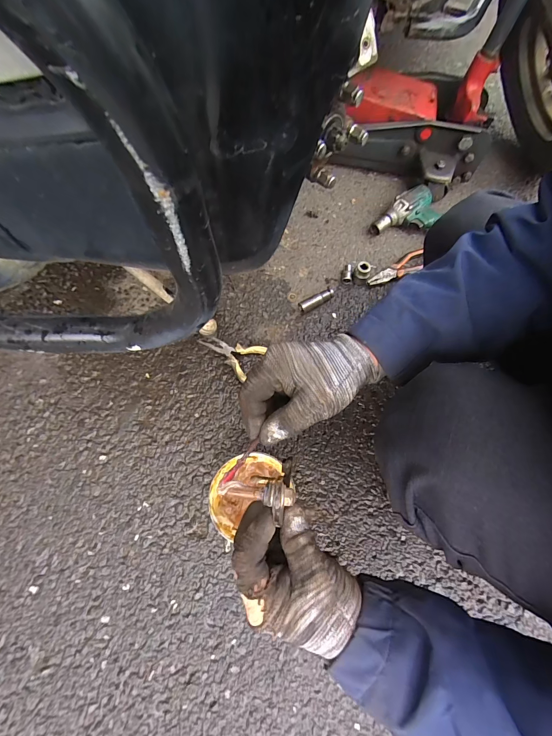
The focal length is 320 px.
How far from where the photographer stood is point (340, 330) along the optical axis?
0.666m

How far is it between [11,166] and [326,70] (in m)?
0.175

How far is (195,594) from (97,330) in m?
0.444

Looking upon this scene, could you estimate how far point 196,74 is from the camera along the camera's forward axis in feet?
0.435

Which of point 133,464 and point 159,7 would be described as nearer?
point 159,7

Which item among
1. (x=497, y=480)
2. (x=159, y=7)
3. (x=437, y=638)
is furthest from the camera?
(x=437, y=638)

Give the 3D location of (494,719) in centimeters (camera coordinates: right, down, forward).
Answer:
(14.2, 22.5, 20.5)

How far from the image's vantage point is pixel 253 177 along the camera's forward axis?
18.2 centimetres

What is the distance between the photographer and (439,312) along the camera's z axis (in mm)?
265

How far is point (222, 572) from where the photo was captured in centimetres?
52.0

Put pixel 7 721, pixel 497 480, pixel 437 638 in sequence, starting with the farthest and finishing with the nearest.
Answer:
pixel 7 721 → pixel 437 638 → pixel 497 480

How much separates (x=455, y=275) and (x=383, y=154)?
0.694m

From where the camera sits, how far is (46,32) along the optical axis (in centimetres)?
9.2

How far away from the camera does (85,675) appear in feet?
1.594

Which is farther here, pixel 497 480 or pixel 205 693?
pixel 205 693

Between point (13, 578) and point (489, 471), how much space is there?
672 mm

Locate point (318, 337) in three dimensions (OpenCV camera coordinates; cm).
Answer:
(9.3, -6.6, 66.3)

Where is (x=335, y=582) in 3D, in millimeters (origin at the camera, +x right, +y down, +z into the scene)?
(45, 157, 240)

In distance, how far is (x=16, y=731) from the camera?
47.0 cm

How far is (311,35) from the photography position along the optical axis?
0.136 meters

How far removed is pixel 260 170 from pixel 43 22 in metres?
0.107

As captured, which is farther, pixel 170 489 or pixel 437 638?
pixel 170 489

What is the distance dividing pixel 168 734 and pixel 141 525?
0.262 m
